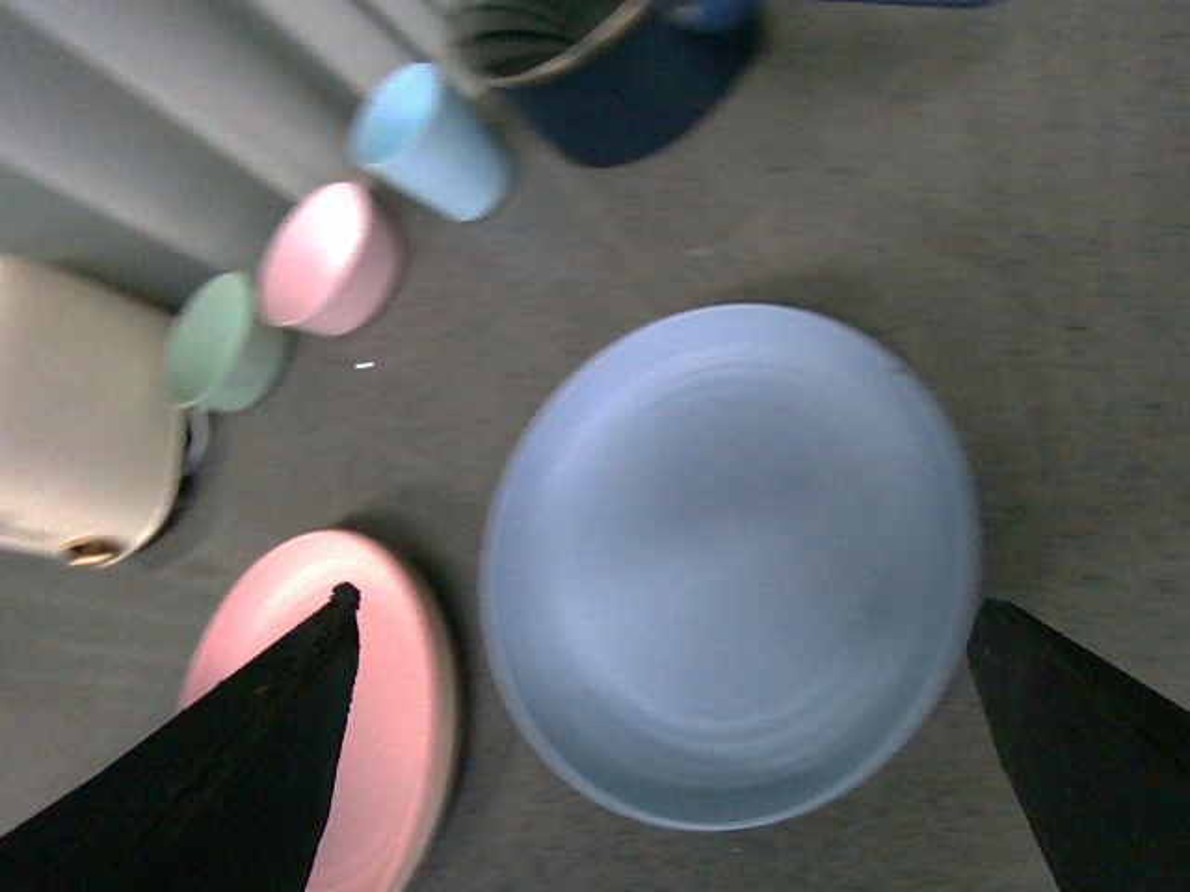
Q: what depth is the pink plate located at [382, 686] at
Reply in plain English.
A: Maybe 408 millimeters.
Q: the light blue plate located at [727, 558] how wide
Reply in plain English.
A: 219 millimeters wide.
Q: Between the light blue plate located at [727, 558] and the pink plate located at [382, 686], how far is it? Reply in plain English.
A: My estimate is 211 millimeters.
